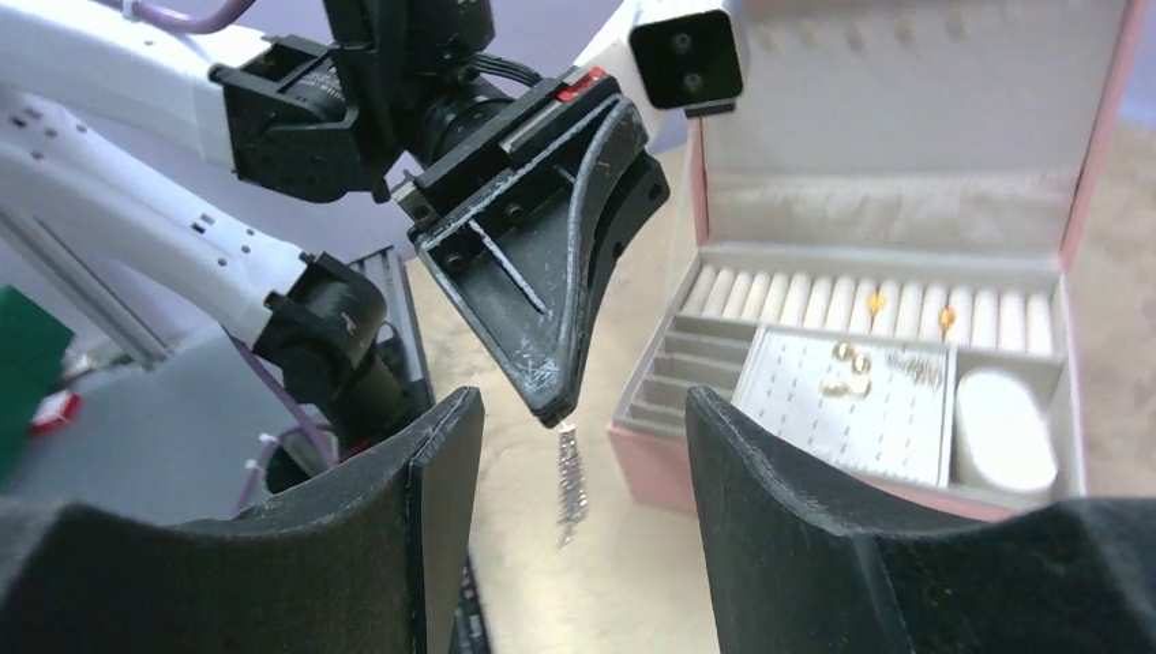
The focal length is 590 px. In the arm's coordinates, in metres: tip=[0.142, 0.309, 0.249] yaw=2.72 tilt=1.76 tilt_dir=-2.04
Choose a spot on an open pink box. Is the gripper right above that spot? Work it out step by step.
Open pink box: pixel (1091, 177)
Where the gripper would land: below the picture
Error right in the picture ≈ 0.264 m
Error up in the picture ≈ 0.201 m
Picture right, in the arm's axes = (cos(yaw), sin(yaw)) = (cos(2.72), sin(2.72)) = (-0.912, 0.409)
Picture up, in the arm's axes = (-sin(yaw), cos(yaw)) = (-0.409, -0.912)
Move = error right × picture right + error up × picture up = 0.264 × (-0.912, 0.409) + 0.201 × (-0.409, -0.912) = (-0.323, -0.075) m
Target = tip + move = (0.142, 0.309) + (-0.323, -0.075) = (-0.181, 0.234) m
Distance to move = √((-0.323)² + (-0.075)²) = 0.332 m
Lined up (within 0.02 m)? 0.332 ≥ 0.02, so no
